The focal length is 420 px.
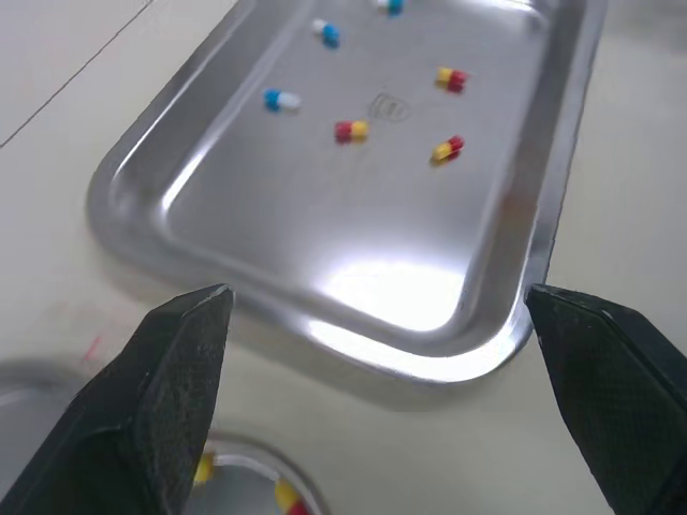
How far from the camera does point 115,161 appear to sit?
0.707 feet

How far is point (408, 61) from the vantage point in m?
0.280

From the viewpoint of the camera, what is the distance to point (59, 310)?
7.94 inches

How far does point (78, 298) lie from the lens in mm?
205

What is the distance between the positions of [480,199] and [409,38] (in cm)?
13.9

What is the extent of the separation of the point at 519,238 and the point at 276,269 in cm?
11.5

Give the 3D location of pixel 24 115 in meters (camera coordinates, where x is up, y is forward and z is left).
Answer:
(0.090, 0.263, 0.200)

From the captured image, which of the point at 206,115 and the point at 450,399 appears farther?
the point at 206,115

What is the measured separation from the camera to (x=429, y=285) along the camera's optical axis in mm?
204

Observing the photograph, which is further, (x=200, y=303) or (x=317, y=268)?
(x=317, y=268)

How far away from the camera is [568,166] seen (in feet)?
0.667

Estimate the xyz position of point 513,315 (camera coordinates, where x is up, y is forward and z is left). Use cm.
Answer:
(-2.2, 16.6, -6.6)

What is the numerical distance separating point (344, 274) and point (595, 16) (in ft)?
0.727

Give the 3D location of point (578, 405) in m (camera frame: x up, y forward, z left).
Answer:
(-0.028, 0.080, -0.044)

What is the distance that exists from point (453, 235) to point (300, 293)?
0.271 ft

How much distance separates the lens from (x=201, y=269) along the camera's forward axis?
0.206m

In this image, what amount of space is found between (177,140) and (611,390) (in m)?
0.241

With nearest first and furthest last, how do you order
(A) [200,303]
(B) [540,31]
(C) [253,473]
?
(A) [200,303] < (C) [253,473] < (B) [540,31]

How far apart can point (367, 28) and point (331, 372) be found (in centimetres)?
24.0

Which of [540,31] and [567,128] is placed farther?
[540,31]

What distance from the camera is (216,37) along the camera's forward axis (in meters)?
0.264

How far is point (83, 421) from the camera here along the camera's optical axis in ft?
0.183

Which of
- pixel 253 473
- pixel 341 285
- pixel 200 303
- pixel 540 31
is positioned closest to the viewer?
pixel 200 303
